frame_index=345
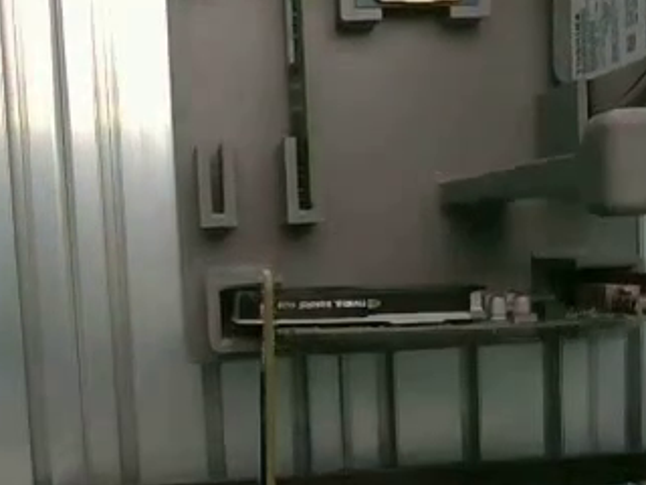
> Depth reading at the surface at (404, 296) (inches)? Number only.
11.4
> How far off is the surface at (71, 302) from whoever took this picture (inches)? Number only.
13.4
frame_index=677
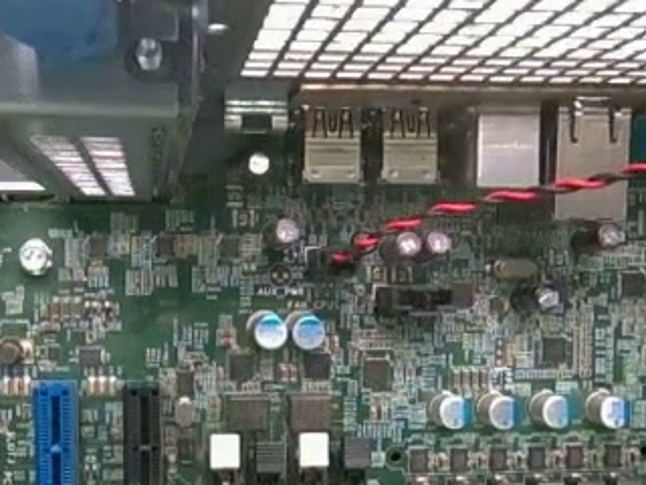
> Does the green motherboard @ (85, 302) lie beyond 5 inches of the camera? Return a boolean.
true
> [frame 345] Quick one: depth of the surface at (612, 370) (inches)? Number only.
15.3
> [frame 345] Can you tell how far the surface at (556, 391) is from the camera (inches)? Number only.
15.1
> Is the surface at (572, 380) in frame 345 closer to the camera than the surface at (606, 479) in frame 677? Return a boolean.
false
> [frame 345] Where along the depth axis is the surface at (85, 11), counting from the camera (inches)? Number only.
13.6
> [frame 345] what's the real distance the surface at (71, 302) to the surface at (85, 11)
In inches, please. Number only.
5.0
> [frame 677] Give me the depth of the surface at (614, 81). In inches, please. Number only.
6.8
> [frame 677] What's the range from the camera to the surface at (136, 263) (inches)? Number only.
7.4
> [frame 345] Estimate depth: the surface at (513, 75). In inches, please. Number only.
14.7
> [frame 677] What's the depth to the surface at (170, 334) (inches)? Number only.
7.5
